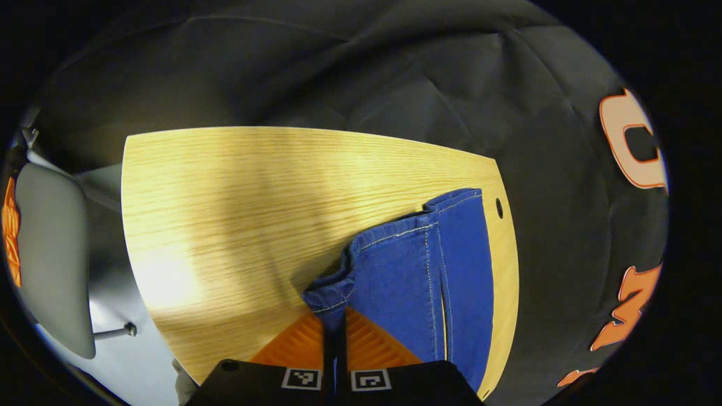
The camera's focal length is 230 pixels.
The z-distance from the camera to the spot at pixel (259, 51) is 332 mm.
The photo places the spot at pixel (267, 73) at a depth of 422 mm.
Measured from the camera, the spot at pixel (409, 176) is 247 mm away.
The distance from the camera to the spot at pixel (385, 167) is 224 mm.
